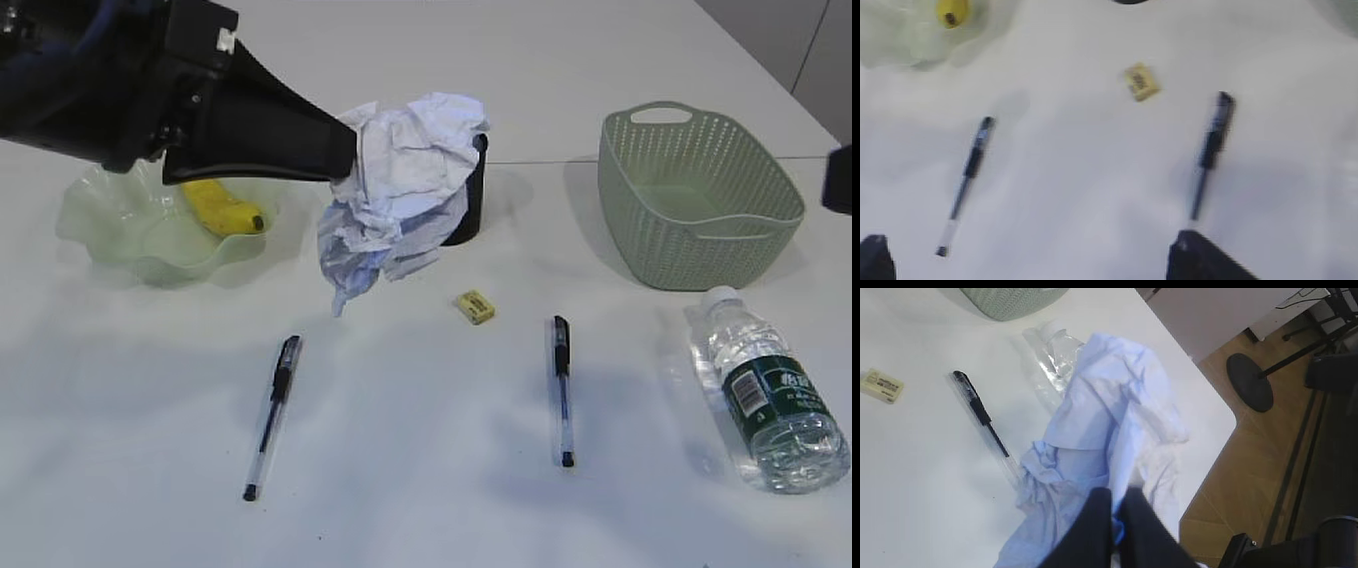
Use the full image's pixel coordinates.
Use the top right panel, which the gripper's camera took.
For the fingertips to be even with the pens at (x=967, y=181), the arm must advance 37.7 centimeters.
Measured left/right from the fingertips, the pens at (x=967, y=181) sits 5.5 centimeters to the left.
